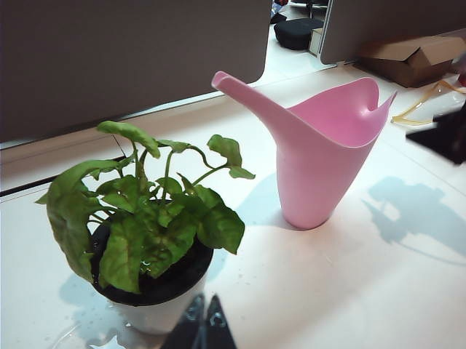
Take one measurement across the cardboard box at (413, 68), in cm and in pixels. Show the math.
Real size ≈ 14.8 cm
Edge pixels: (410, 38), (415, 86)
Size in the image = sqrt((415 - 410)^2 + (86 - 38)^2) = 48 px
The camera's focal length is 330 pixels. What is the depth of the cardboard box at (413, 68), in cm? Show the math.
Distance from the camera = focal length * real size / size in the image = 330 * 14.8 / 48 = 101.8 cm
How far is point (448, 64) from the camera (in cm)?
99.5
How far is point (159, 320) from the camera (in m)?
0.36
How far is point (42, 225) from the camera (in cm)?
52.8
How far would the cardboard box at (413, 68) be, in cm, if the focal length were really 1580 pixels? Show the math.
Distance from the camera = focal length * real size / size in the image = 1580 * 14.8 / 48 = 487.2 cm
